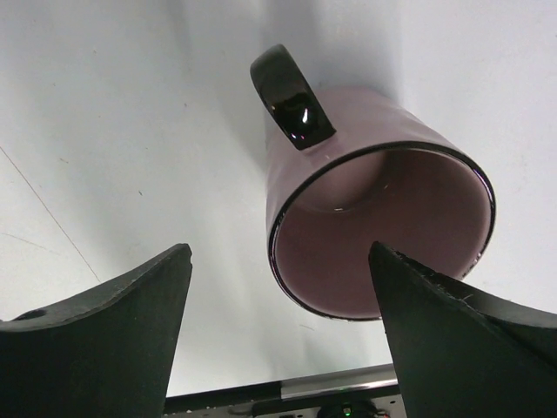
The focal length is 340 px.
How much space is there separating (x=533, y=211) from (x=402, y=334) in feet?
0.63

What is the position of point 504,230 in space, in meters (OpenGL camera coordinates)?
(0.162, -0.014, -0.246)

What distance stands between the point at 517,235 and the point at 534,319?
0.23 m

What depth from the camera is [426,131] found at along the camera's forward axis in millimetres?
123

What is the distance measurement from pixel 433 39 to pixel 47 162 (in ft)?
0.72

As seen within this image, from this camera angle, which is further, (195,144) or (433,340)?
(195,144)

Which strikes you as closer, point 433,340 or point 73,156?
point 433,340

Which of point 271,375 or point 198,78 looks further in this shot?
point 271,375

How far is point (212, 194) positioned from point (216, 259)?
5.3cm

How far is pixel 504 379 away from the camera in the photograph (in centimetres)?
6.1

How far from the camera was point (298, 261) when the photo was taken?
165 millimetres

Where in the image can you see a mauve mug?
[383,236]

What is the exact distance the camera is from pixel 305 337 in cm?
30.3

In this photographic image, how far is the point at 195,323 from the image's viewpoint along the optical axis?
0.28 m

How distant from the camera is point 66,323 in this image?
0.218 feet

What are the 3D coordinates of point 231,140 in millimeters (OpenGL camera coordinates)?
(-29, 40, -193)

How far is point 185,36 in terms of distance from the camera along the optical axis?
6.38 inches

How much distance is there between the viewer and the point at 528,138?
8.12 inches
